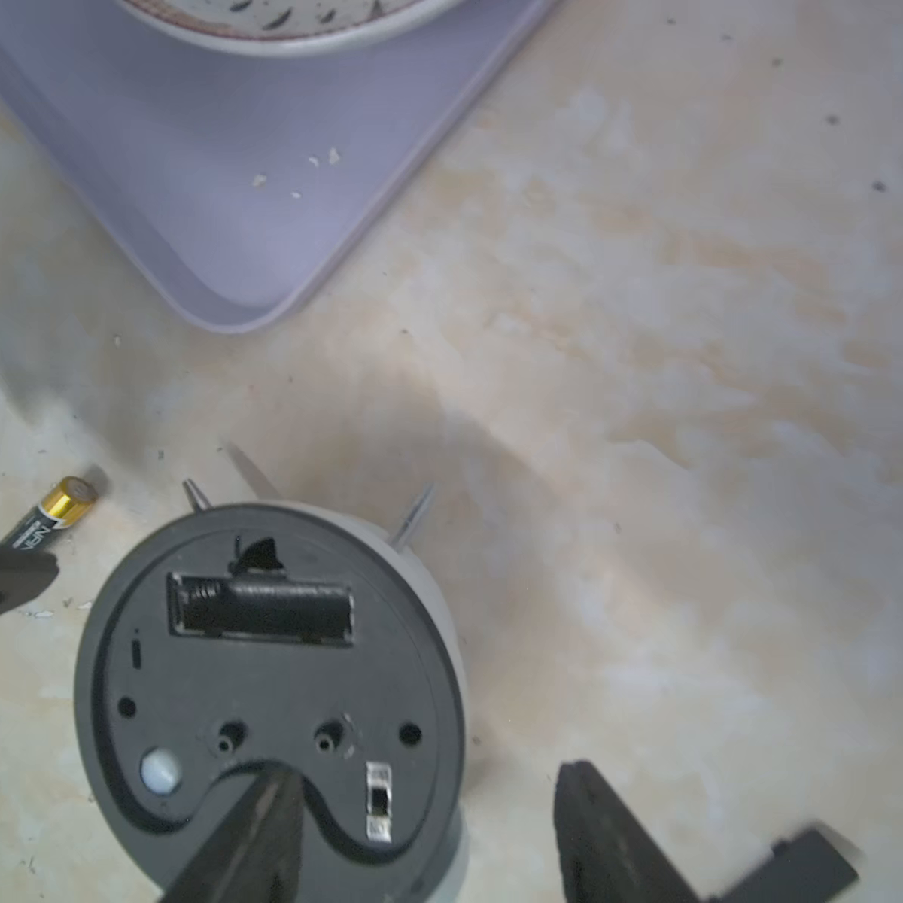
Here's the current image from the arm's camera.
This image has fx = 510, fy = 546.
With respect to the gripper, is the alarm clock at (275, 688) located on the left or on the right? left
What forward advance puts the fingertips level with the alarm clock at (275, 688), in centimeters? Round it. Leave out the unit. 4
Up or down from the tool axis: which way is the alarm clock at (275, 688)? down
